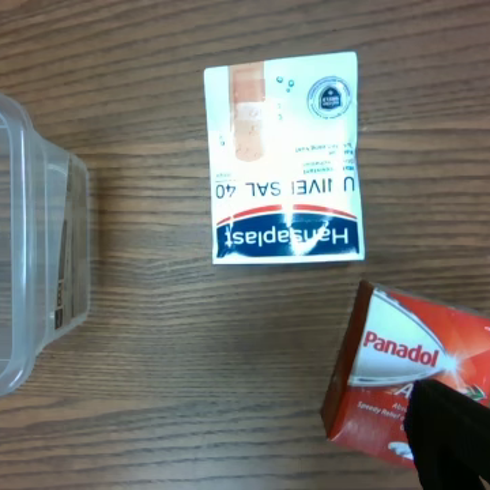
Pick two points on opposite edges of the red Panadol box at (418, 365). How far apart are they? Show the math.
Physical size ~ 8.7 cm
Opposite edges: (389, 461), (438, 304)
Size in pixels = sqrt((438 - 389)**2 + (461 - 304)**2) = 164 px
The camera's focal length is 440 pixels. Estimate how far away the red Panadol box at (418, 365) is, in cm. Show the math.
Distance = focal length * physical size / size in pixels = 440 * 8.7 / 164 = 23.3 cm
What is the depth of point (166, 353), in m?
0.281
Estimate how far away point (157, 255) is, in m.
0.280
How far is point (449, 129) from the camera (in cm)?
24.9
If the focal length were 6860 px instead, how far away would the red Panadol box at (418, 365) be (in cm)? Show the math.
Distance = focal length * physical size / size in pixels = 6860 * 8.7 / 164 = 363.9 cm
